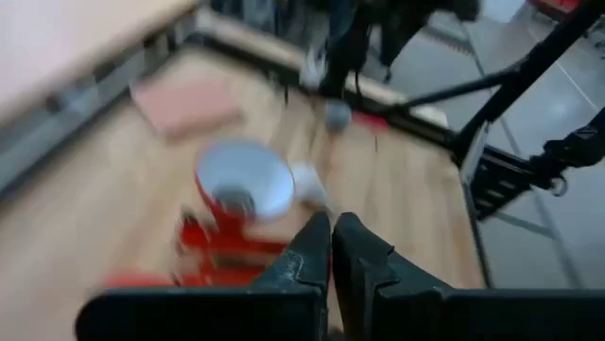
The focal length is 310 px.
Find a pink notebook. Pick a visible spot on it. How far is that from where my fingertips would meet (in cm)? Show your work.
Where the fingertips would meet: at (333, 227), depth ≈ 11.0 cm
Pink notebook: at (187, 105), depth ≈ 58.3 cm
Ahead = object depth - fingertip depth = 58.3 - 11.0 = 47.3 cm
Right of the fingertips ≈ -23.4 cm
Down from the fingertips ≈ -14.8 cm
Distance = √(ahead² + right² + down²) = √(47.3² + (-23.4)² + (-14.8)²) = 54.8 cm
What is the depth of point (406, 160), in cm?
70.6
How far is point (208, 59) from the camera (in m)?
0.722
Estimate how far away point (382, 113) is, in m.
0.768
